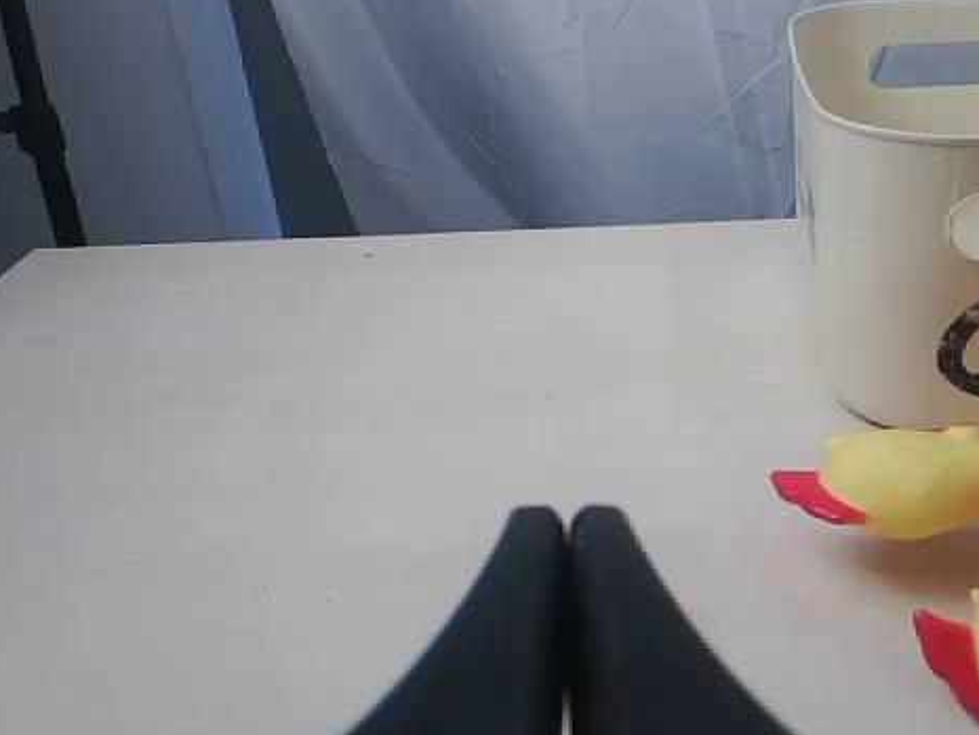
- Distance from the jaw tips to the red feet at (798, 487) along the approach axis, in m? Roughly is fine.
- 0.24 meters.
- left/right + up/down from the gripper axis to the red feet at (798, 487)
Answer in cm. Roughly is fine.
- The alignment correction needed for the red feet at (798, 487) in the gripper's frame is 9 centimeters to the right and 13 centimeters down.
